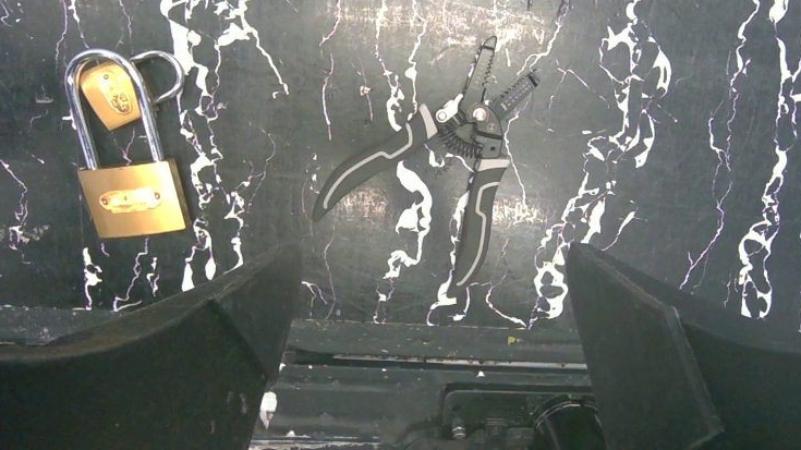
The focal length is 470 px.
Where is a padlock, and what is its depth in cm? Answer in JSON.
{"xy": [135, 199], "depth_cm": 29.1}
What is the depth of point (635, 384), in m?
0.10
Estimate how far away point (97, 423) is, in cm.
6.1
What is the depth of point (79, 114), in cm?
28.2
